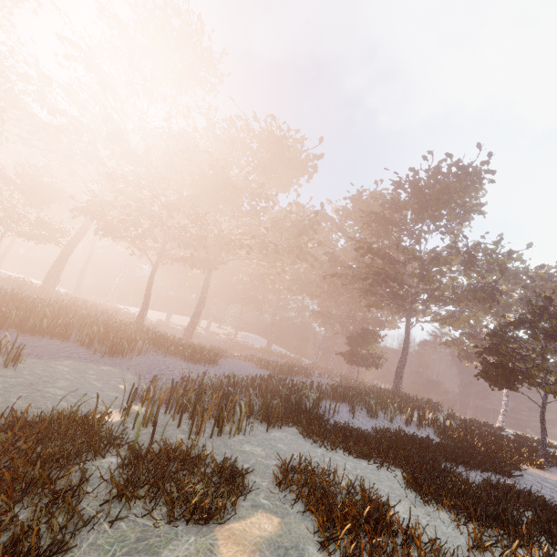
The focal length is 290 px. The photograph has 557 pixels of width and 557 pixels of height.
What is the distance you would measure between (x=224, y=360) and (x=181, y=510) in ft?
99.8

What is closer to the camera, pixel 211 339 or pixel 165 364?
pixel 165 364

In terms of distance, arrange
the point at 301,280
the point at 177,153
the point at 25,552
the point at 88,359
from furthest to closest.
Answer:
the point at 301,280, the point at 177,153, the point at 88,359, the point at 25,552

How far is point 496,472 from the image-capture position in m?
10.9

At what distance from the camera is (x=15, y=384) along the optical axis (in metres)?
9.60

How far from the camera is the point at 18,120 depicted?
29442 mm

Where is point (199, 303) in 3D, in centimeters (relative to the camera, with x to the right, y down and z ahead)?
(-1143, 360, 4243)

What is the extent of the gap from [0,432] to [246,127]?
41.4 metres

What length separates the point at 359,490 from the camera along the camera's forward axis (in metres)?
6.73

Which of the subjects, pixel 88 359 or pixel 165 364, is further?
pixel 165 364

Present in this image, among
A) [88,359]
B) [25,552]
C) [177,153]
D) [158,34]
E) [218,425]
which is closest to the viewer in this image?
[25,552]

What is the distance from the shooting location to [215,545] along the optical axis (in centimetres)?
421

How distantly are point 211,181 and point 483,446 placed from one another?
3475 cm

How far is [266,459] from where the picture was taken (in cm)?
772

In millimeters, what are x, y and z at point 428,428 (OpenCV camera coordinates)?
(9680, 9614, 18448)

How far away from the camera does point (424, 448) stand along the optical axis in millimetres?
11310

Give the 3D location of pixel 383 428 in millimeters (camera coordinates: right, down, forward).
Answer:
(5146, 7325, 14096)

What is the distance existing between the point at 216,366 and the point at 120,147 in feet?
76.9

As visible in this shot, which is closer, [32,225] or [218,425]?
[218,425]

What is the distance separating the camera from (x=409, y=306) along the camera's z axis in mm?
33315

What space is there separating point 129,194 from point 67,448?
28.6 m

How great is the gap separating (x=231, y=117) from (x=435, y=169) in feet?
80.4

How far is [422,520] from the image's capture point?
20.5 feet
